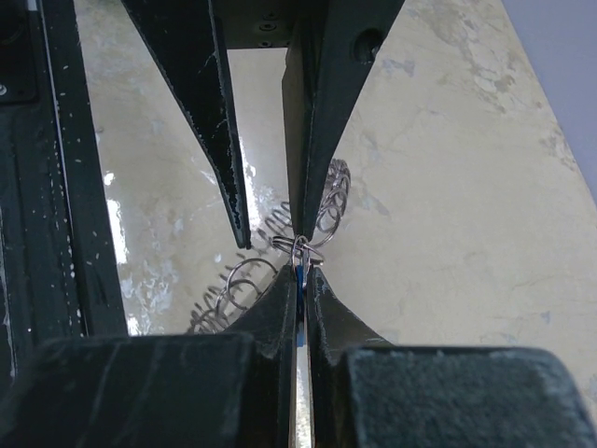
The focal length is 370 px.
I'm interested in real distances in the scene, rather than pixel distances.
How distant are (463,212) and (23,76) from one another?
0.58 meters

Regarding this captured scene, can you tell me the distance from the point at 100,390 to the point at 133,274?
0.41 meters

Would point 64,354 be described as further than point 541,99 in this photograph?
No

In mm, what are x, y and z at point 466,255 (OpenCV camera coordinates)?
(221, 35, 503)

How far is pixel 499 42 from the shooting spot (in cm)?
63.4

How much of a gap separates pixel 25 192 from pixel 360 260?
0.39m

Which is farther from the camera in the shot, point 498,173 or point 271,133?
point 498,173

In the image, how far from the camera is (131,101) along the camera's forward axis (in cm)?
45.4

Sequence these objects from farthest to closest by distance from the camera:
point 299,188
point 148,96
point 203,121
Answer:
1. point 148,96
2. point 299,188
3. point 203,121

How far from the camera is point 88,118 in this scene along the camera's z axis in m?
0.44

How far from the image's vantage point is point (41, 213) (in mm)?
393

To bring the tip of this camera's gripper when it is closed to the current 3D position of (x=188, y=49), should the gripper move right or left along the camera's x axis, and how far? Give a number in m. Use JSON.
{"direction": "left", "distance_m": 0.027}

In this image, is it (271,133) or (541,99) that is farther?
(541,99)

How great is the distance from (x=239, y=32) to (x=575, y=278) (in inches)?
23.58

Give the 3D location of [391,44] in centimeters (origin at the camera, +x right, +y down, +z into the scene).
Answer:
(13.5, -29.2, 57.5)

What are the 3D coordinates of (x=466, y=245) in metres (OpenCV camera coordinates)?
(0.223, 0.021, 0.507)

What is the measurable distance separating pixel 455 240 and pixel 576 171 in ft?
0.90

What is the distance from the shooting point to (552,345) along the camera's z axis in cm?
49.5

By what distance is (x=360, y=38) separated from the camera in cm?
9.4

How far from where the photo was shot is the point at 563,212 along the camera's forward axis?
56.2 cm

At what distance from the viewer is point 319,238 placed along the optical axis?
1.512ft

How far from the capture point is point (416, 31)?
0.60 meters

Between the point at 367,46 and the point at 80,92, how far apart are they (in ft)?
1.53

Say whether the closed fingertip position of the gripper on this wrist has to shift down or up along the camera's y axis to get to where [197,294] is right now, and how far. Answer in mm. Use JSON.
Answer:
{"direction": "down", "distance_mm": 55}

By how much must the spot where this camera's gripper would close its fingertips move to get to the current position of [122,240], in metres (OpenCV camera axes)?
(-0.204, -0.006, 0.259)

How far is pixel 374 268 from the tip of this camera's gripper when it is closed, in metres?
0.33

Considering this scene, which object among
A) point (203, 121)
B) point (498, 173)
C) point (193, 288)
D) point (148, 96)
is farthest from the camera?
point (498, 173)
